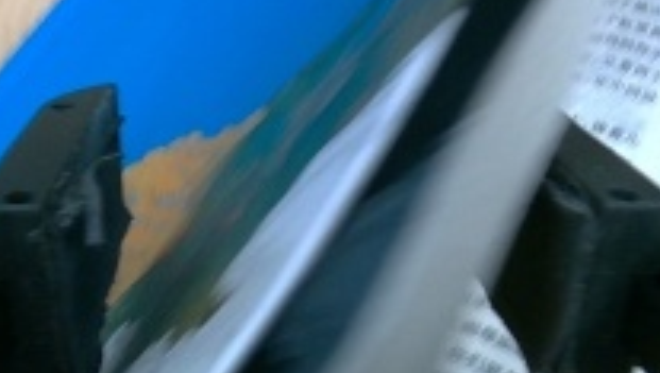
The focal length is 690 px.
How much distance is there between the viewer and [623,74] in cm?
20.1

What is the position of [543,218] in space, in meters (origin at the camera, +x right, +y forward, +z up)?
(0.024, 0.082, -0.004)

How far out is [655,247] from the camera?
77 millimetres

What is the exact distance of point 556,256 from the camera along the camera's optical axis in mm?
80

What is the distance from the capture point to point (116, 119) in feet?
0.34

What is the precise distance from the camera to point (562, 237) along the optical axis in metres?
0.08

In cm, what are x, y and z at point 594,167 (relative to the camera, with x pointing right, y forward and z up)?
(3.0, 8.2, 0.2)

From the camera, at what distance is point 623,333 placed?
80mm

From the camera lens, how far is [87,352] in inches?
3.28

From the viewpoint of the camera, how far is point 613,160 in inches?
3.33

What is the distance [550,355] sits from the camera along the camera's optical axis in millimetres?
84

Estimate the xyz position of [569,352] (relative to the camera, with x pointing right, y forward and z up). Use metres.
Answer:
(0.026, 0.081, -0.018)
